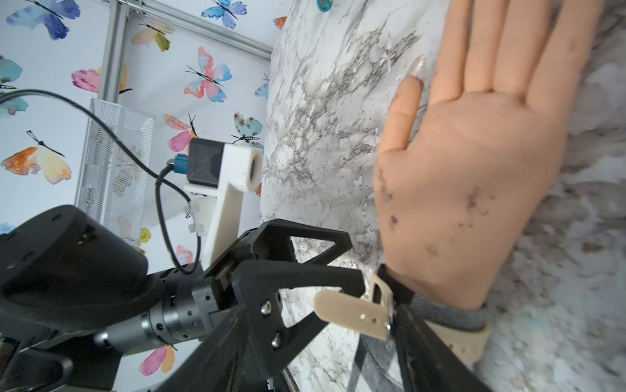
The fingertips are 9.5 centimeters off the work surface.
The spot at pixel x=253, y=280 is 11.5 centimeters above the work surface.
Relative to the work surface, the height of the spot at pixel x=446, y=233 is 3.5 centimeters.
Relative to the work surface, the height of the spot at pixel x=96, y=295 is 19.3 centimeters.
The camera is 14.1 centimeters above the work surface.
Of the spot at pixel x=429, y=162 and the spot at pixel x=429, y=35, the spot at pixel x=429, y=162 is higher.
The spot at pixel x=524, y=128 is 2.3 centimeters above the work surface.
